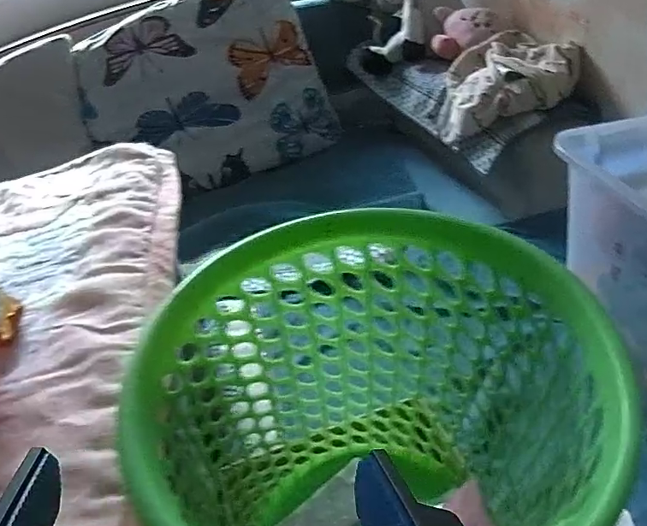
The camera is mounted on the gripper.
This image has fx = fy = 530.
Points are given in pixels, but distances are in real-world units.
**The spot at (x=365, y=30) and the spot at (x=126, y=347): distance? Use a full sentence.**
The spot at (x=365, y=30) and the spot at (x=126, y=347) are 49.7 inches apart.

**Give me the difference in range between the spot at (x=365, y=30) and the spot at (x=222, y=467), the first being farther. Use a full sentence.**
The spot at (x=365, y=30) sits deeper in the scene than the spot at (x=222, y=467), by 38.9 inches.

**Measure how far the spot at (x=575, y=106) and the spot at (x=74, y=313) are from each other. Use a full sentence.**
Taking depth into account, the spot at (x=575, y=106) and the spot at (x=74, y=313) are 35.3 inches apart.

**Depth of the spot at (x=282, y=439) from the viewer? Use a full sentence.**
Seen from the camera, the spot at (x=282, y=439) lies at a depth of 16.4 inches.

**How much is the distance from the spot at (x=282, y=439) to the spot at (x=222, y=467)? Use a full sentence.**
The estimated distance from the spot at (x=222, y=467) to the spot at (x=282, y=439) is 3.5 inches.

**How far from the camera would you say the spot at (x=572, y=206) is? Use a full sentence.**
The spot at (x=572, y=206) appears at a camera distance of 23.6 inches.

